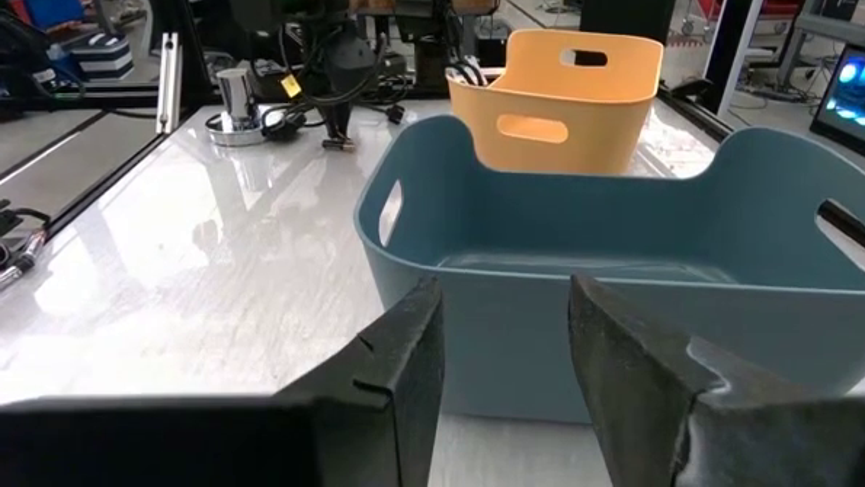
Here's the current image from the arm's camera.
Centering the tool tip on the blue bin at (708,246) calls for a sideways translation of 17.3 centimetres to the right.
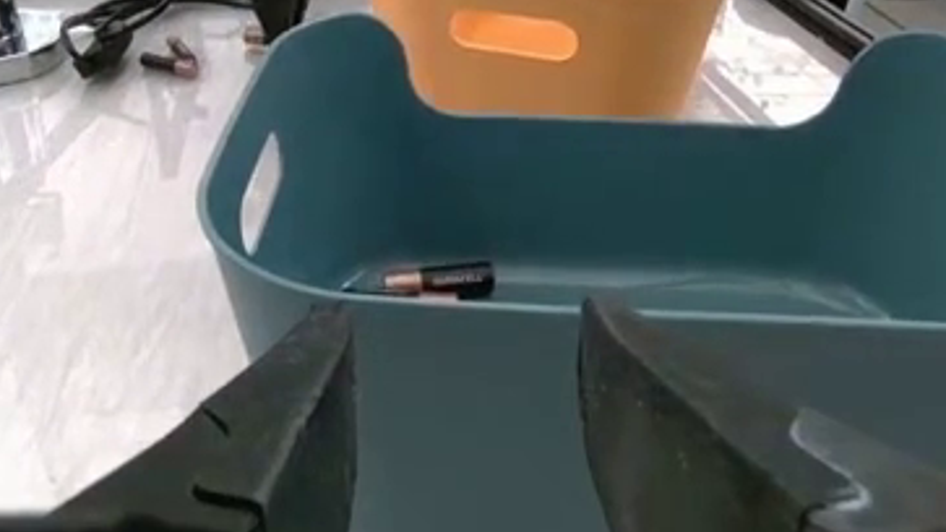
Centering the tool tip on the blue bin at (830,243) calls for a sideways translation of 17.3 centimetres to the right.
